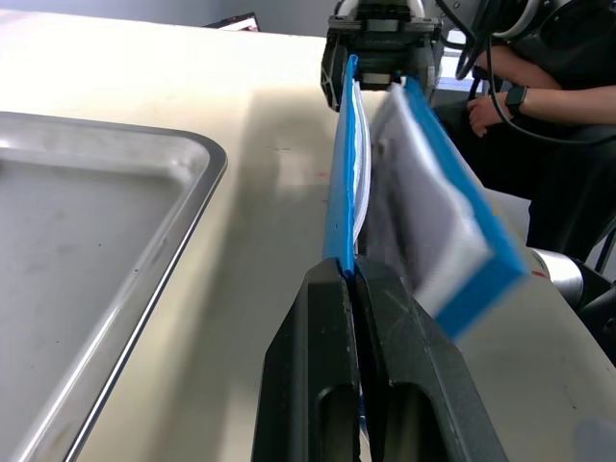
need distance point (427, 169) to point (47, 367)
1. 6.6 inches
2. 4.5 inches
1

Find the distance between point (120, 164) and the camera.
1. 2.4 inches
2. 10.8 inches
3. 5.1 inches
2

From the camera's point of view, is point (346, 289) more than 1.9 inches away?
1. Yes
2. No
1

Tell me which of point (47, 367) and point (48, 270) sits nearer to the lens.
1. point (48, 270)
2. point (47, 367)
2

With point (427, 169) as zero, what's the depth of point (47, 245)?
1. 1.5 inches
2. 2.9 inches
2

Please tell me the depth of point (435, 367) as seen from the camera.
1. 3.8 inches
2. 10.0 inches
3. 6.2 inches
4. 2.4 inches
4

